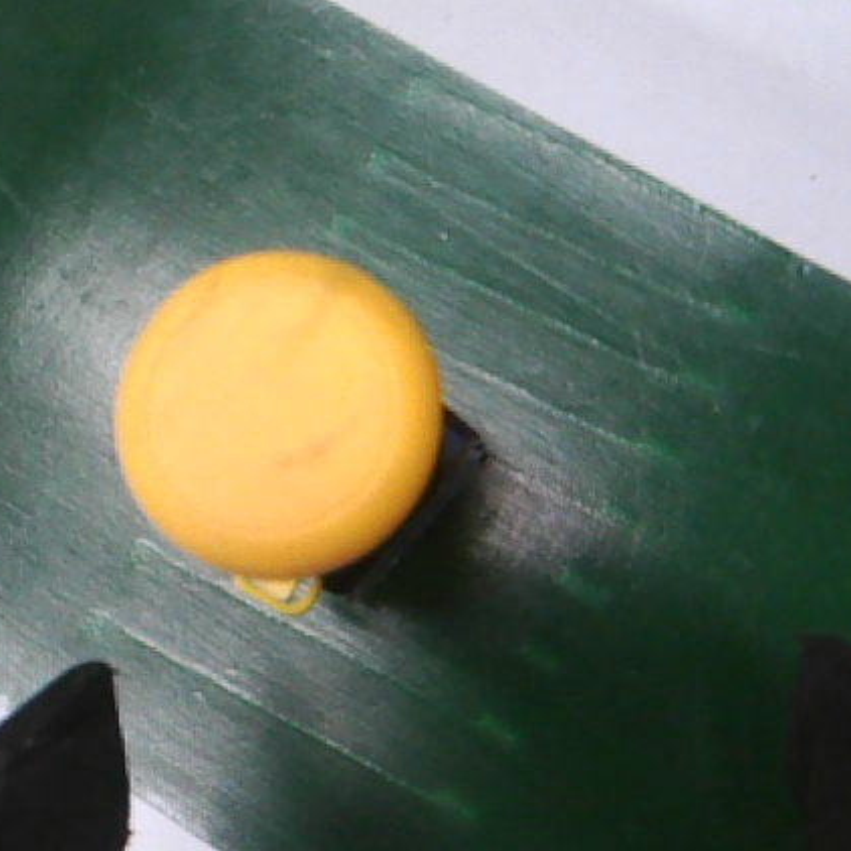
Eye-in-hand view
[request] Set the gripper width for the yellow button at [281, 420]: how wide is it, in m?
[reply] 0.036m wide.
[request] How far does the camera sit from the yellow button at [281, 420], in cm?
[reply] The yellow button at [281, 420] sits about 10.8cm away.
